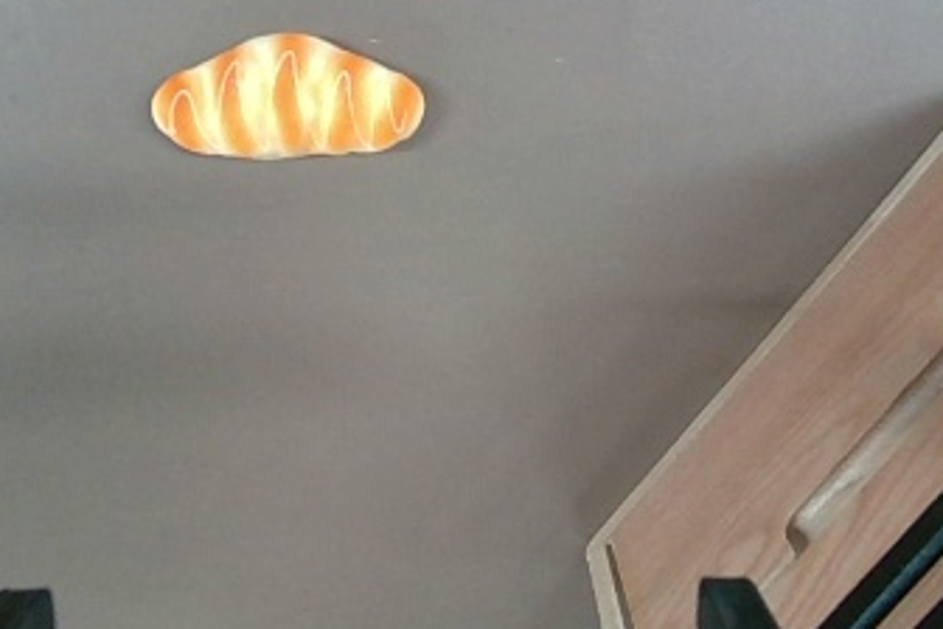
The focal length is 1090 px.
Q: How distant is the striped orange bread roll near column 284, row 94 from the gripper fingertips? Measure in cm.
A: 40.2 centimeters
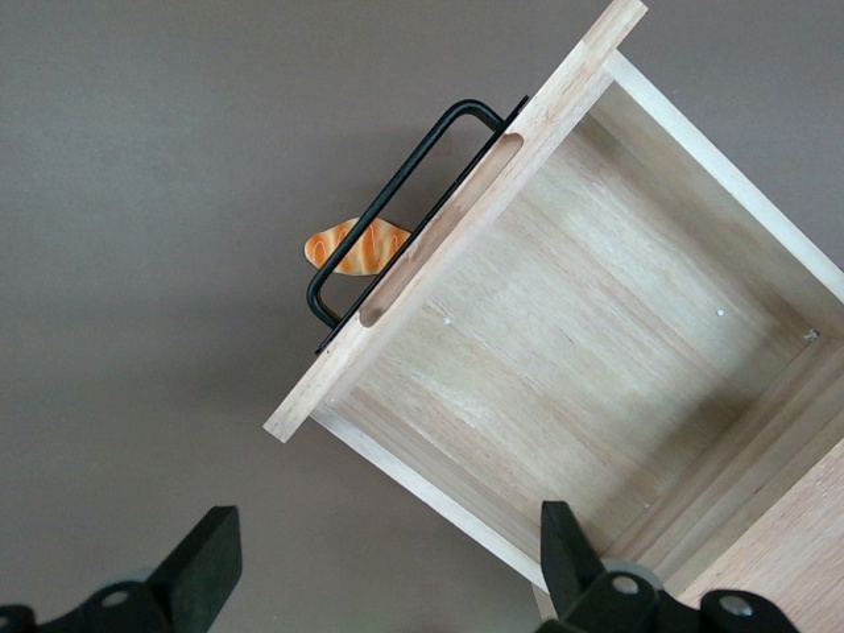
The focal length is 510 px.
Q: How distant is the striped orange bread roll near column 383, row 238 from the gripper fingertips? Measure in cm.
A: 42.3 centimeters
